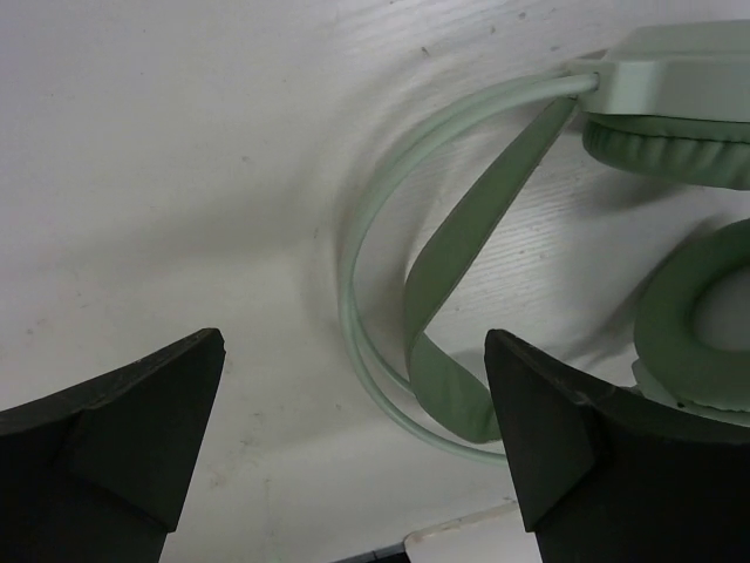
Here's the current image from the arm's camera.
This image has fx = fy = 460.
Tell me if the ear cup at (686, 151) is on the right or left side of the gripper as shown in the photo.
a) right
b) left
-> a
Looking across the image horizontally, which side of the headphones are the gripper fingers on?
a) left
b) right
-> a
